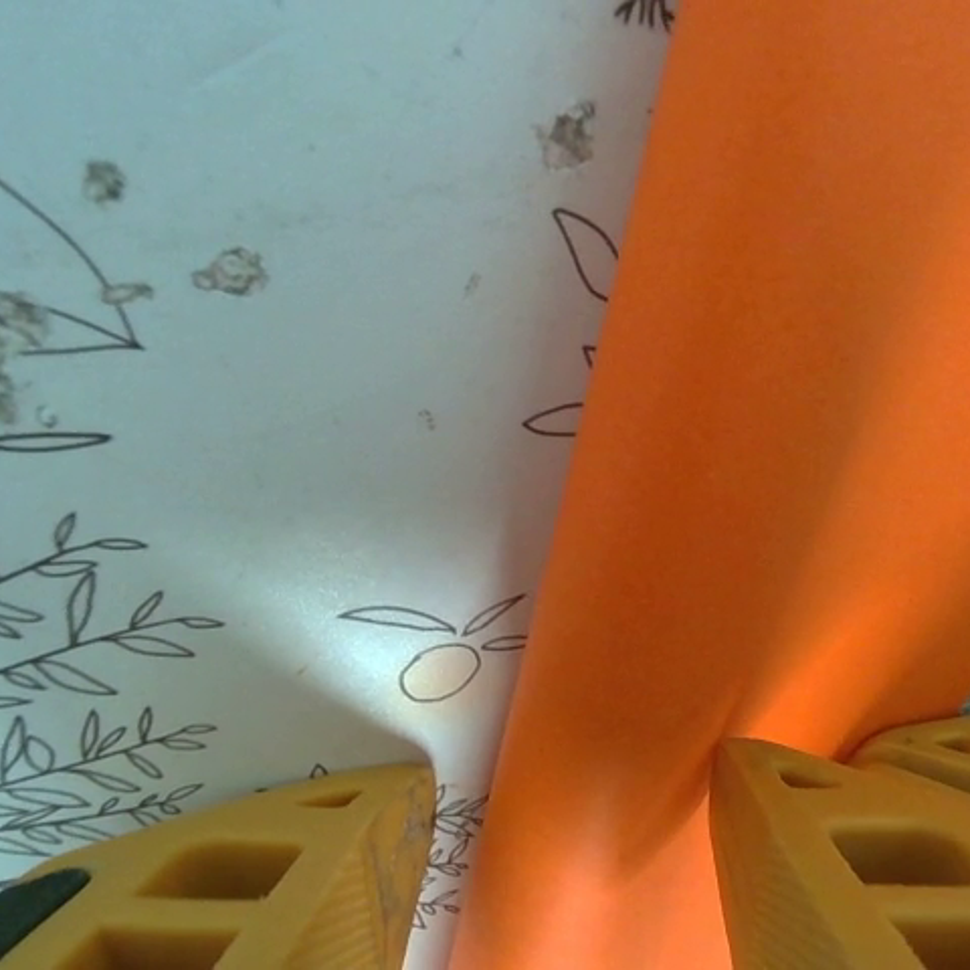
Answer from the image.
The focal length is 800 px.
The vertical component of the paper at [857, 405]'s offset from the gripper axis, in the wrist image, is 1.7 inches up.
To center on the paper at [857, 405], the arm must translate right.
The estimated depth of the paper at [857, 405] from the camera is 3.2 inches.
